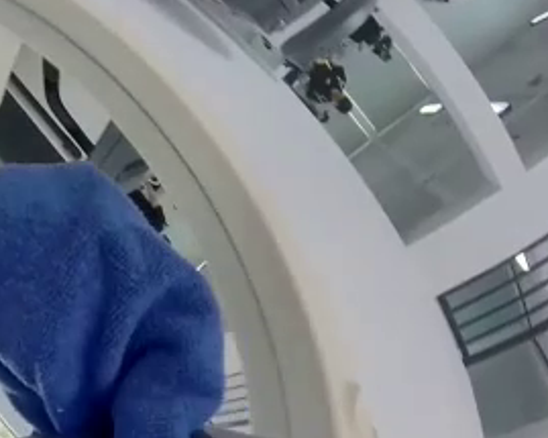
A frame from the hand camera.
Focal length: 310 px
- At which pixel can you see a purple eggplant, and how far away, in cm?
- I can't see the purple eggplant here.
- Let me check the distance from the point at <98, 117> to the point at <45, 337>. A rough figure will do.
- 81 cm.
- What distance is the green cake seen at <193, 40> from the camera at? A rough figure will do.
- No green cake in view, so I can't say.
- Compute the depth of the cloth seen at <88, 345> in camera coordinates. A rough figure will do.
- 7 cm.
